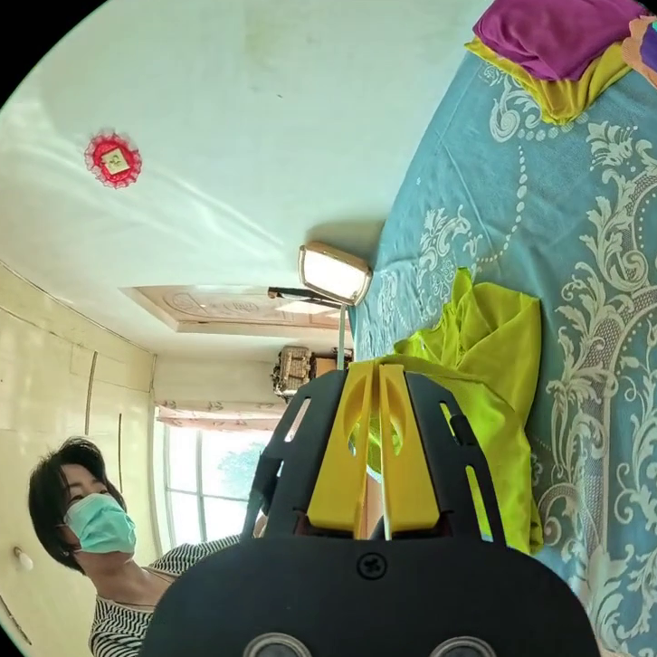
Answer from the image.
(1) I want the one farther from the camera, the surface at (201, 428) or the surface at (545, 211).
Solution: The surface at (201, 428).
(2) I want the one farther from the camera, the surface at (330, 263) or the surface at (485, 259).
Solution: The surface at (330, 263).
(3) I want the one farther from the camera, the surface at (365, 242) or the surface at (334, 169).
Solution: The surface at (365, 242).
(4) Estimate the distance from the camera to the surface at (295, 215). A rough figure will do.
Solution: 4 ft.
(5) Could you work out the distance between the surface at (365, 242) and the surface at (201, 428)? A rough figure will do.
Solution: 13 ft.
